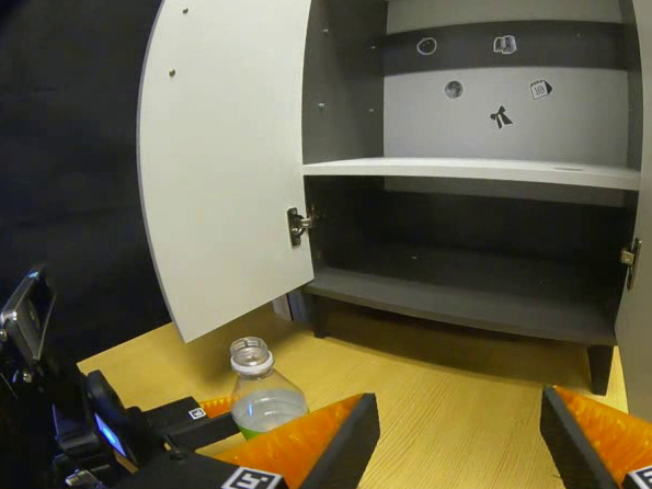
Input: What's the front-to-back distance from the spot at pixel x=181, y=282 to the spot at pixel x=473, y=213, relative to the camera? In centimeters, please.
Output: 20.4
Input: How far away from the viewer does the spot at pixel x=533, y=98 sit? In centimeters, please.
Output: 48.0
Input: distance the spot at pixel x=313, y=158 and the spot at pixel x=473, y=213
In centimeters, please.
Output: 32.4
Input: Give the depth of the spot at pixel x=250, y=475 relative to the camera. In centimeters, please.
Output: 7.9
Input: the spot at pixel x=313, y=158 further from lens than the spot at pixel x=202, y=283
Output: yes
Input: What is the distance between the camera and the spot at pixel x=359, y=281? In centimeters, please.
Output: 58.5
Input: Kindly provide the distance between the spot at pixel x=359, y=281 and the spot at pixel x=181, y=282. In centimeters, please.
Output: 29.7
